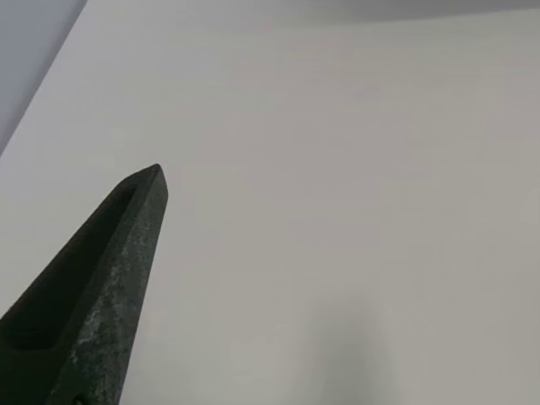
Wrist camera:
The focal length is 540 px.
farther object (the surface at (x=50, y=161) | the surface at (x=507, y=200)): the surface at (x=50, y=161)
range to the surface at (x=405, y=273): 25.5 centimetres
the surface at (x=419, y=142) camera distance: 30.5 centimetres
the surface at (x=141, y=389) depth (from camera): 24.8 centimetres
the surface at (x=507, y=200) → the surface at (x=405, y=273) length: 6.9 centimetres
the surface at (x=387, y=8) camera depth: 39.4 centimetres
